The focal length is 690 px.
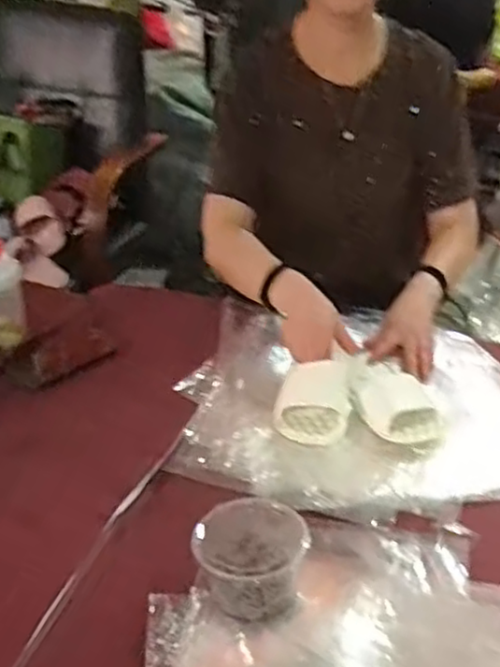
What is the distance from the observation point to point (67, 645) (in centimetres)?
64.7

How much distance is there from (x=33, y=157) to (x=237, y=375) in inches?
45.90

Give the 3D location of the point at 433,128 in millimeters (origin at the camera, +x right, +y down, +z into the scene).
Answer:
(298, -308, 1185)

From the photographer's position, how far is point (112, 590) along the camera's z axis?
70.2cm

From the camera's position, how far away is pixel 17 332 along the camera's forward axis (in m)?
1.070

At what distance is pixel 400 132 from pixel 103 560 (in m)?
0.816

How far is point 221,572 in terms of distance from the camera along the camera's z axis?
0.644 meters

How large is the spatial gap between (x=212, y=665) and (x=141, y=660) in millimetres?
82

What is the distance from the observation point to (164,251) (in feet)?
8.009

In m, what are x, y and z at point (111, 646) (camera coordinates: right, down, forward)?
(-0.139, 0.315, 0.652)

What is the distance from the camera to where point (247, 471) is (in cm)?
85.7

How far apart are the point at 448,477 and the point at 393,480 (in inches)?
3.96

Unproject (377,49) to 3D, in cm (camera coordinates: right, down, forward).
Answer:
(19.6, -40.0, 113.5)

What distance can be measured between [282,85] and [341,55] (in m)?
0.106

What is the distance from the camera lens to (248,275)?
44.75 inches

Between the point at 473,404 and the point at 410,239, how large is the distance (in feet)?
1.259

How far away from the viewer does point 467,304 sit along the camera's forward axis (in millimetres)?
1338

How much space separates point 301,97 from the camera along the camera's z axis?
1.186 meters
